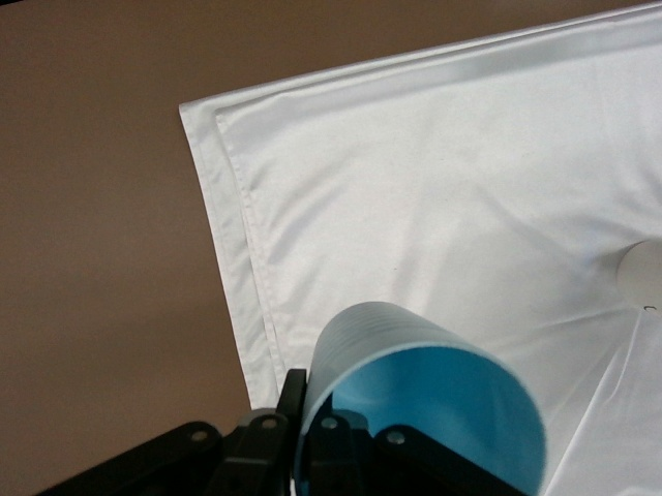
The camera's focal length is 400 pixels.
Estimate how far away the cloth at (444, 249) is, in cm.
48.8
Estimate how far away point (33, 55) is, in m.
0.47
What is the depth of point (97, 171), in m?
0.48
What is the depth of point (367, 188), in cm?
47.9
